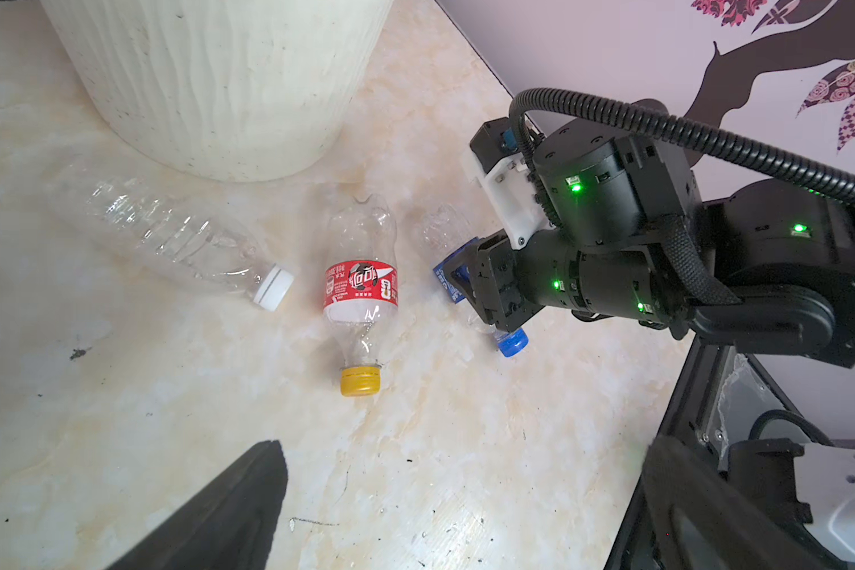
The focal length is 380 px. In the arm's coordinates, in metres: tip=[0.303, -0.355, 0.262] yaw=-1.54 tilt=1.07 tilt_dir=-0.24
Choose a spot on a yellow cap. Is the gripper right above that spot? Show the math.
Yellow cap: at (359, 377)
Where the gripper would land: (312, 487)
Offset right in the image ≈ 0.016 m
Offset up in the image ≈ 0.067 m
Image right, in the arm's axes = (cos(yaw), sin(yaw)) = (cos(-1.54), sin(-1.54)) = (0.031, -1.000)
Image up, in the arm's axes = (-sin(yaw), cos(yaw)) = (1.000, 0.031)
Move = offset right × image right + offset up × image up = 0.016 × (0.031, -1.000) + 0.067 × (1.000, 0.031) = (0.067, -0.014) m
Goal = tip + move = (0.303, -0.355) + (0.067, -0.014) = (0.370, -0.369) m
Distance to move = √(0.067² + (-0.014)²) = 0.068 m
Lined up (within 0.02 m)? 0.068 ≥ 0.02, so no
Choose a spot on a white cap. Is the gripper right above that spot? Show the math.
White cap: at (279, 279)
Where the gripper would land: (312, 487)
Offset right in the image ≈ -0.054 m
Offset up in the image ≈ 0.133 m
Image right, in the arm's axes = (cos(yaw), sin(yaw)) = (cos(-1.54), sin(-1.54)) = (0.031, -1.000)
Image up, in the arm's axes = (-sin(yaw), cos(yaw)) = (1.000, 0.031)
Move = offset right × image right + offset up × image up = -0.054 × (0.031, -1.000) + 0.133 × (1.000, 0.031) = (0.131, 0.058) m
Goal = tip + move = (0.303, -0.355) + (0.131, 0.058) = (0.434, -0.297) m
Distance to move = √(0.131² + 0.058²) = 0.143 m
Lined up (within 0.02 m)? 0.143 ≥ 0.02, so no
